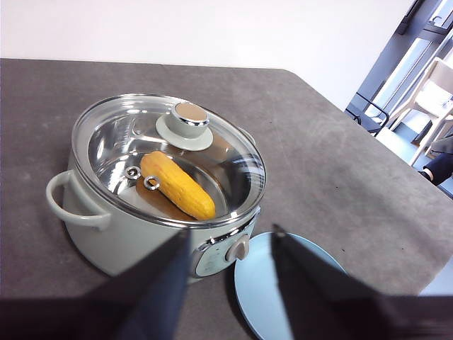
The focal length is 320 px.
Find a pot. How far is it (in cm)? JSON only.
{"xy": [118, 219], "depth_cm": 31.7}
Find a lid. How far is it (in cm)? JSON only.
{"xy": [123, 127], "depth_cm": 44.0}
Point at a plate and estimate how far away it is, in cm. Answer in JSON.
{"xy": [258, 295], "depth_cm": 43.9}
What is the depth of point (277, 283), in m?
0.464
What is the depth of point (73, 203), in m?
0.349
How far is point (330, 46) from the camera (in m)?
1.263
